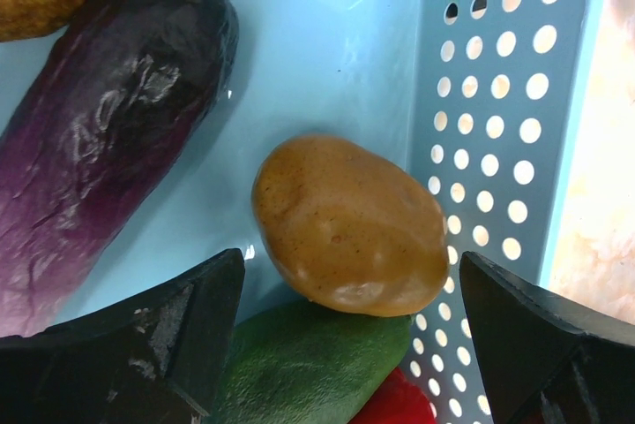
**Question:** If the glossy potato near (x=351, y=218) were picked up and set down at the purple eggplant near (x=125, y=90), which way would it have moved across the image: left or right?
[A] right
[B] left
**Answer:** [B] left

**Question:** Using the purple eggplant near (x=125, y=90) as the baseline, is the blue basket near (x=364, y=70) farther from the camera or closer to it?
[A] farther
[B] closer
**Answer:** [A] farther

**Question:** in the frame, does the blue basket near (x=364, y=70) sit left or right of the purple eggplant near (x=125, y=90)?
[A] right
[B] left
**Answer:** [A] right

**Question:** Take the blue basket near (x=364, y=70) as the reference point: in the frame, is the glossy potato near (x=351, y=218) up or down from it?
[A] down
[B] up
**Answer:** [A] down

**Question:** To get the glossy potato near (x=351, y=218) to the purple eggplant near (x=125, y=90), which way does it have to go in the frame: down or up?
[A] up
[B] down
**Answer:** [A] up

